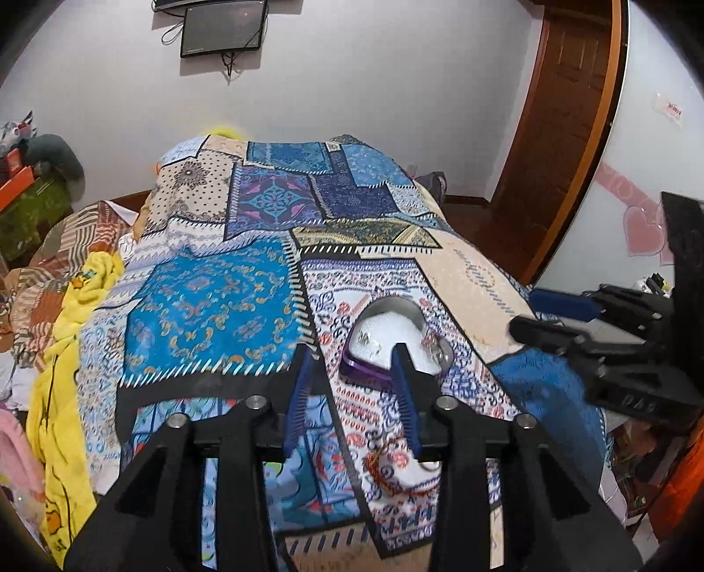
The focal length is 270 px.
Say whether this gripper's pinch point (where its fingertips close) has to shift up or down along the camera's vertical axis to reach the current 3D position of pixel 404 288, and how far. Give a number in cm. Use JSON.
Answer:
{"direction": "up", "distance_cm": 2.8}

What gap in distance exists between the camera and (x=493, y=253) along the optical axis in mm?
1687

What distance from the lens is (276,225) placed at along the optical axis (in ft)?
1.617

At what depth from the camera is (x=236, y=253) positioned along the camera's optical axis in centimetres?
40.3

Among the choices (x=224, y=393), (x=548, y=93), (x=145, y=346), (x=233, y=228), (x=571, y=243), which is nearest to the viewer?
(x=224, y=393)

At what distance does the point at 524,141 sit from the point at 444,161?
0.705 meters

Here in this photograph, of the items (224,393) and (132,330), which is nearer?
(224,393)

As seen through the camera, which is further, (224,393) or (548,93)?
(548,93)

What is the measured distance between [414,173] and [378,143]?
378mm

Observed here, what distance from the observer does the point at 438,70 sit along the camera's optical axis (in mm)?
1230

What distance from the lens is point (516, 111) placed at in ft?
5.010

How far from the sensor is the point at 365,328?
0.254 meters

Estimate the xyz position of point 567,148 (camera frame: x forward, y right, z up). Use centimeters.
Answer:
(120.8, 143.3, 89.8)

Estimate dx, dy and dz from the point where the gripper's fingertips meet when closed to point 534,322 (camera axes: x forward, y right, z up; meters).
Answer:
(0.001, 0.107, 0.012)

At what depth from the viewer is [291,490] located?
0.152m

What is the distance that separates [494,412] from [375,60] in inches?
63.93

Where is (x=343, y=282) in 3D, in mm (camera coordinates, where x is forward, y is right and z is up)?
(323, -11, 1)

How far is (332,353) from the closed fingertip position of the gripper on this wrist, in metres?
0.137

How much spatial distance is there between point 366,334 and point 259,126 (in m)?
1.392

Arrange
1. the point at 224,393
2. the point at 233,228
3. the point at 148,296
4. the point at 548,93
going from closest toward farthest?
the point at 224,393 → the point at 148,296 → the point at 233,228 → the point at 548,93

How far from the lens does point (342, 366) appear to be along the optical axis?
0.221 m

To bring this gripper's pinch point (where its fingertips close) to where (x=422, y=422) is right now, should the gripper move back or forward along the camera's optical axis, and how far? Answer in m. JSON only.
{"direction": "back", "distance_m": 0.061}

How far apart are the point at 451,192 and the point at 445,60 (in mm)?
1082

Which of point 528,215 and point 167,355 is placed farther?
point 528,215

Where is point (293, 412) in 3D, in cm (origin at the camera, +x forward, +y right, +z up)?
(7.7, -1.9, -4.0)

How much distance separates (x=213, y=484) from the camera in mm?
138

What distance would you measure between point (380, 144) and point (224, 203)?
130.3 centimetres
